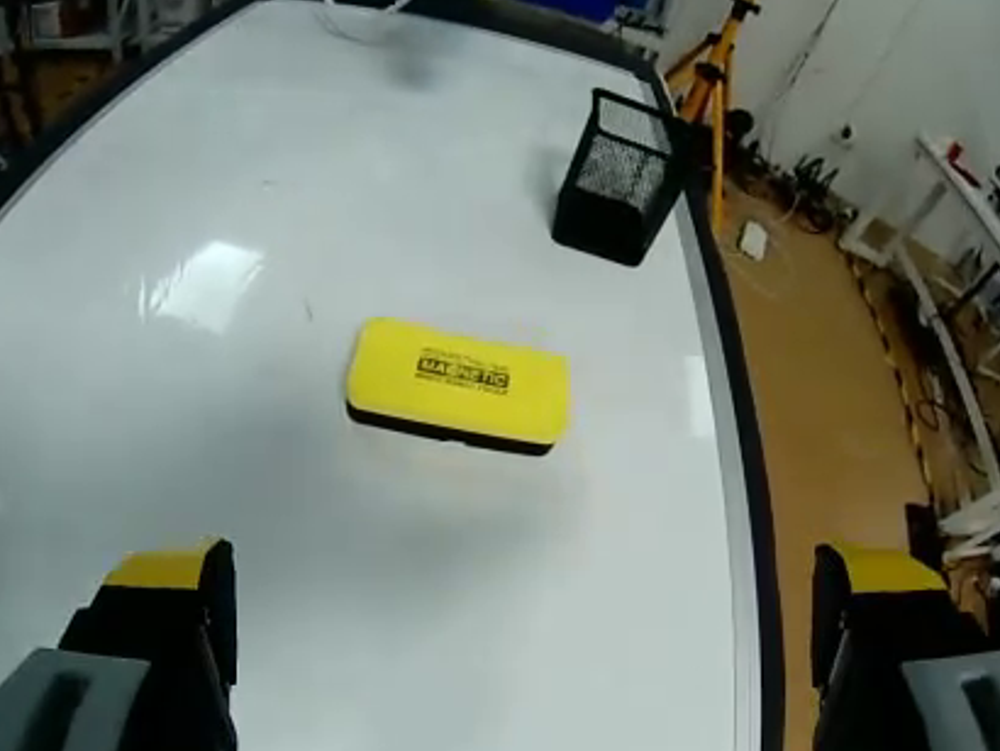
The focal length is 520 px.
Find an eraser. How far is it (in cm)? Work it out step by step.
Location: (457, 386)
Edge pixels: (350, 365), (570, 411)
Size in pixels = √((570 - 350)² + (411 - 365)²) = 225 px
True size ≈ 11.4 cm
Depth = focal length · true size / size in pixels = 520 · 11.4 / 225 = 26.3 cm
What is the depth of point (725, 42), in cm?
150.0
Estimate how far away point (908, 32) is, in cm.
176.9
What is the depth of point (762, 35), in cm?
197.3
